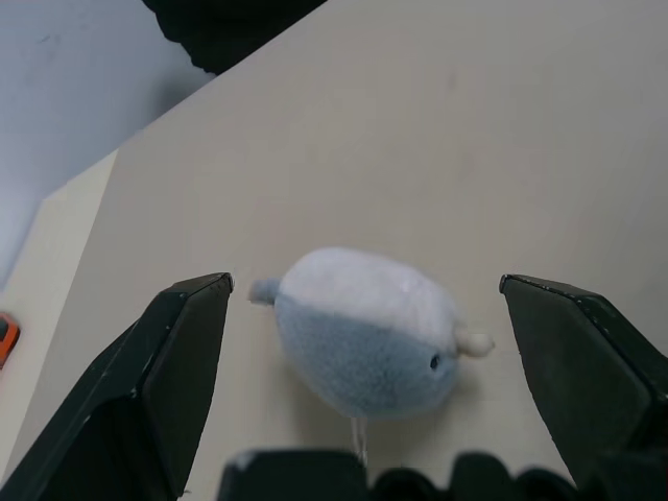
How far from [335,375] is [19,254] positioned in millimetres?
696

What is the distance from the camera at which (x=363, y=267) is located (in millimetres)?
163

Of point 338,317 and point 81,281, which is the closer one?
point 338,317

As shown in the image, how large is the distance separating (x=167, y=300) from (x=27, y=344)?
518 millimetres

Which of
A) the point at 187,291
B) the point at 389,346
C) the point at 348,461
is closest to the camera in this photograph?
the point at 348,461

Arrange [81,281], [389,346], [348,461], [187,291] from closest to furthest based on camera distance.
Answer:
1. [348,461]
2. [187,291]
3. [389,346]
4. [81,281]

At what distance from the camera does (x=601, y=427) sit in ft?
0.223

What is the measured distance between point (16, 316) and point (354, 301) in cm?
57.2

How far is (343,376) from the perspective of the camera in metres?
0.148

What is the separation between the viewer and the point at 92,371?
6.2cm

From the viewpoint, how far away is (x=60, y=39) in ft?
2.460

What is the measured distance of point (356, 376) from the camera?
145 millimetres

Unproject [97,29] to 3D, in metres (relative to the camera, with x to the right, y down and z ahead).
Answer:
(-0.462, -0.438, 0.793)

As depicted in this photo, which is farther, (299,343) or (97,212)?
(97,212)

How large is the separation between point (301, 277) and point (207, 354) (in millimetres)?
87

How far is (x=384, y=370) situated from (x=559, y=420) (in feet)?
0.224

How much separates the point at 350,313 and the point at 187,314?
8.1 cm

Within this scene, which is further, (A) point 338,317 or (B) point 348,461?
(A) point 338,317

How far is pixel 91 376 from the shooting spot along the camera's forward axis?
0.202 ft

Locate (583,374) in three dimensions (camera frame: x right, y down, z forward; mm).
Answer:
(44, 21, 72)

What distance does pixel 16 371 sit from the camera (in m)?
0.454

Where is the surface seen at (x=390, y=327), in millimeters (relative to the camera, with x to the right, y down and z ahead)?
(19, 25, 141)

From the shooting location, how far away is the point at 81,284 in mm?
465
